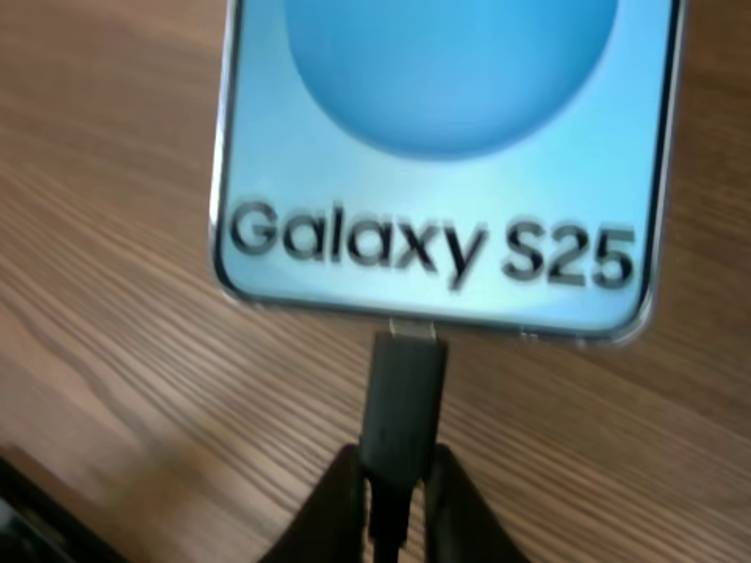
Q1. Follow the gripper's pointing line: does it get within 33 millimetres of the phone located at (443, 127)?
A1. No.

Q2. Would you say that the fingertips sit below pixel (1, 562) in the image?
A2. No.

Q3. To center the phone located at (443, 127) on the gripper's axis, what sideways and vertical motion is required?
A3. Right 7 millimetres; up 60 millimetres.

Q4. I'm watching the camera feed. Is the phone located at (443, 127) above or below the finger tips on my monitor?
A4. Above.

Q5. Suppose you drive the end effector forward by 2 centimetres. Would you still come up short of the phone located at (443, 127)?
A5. No.

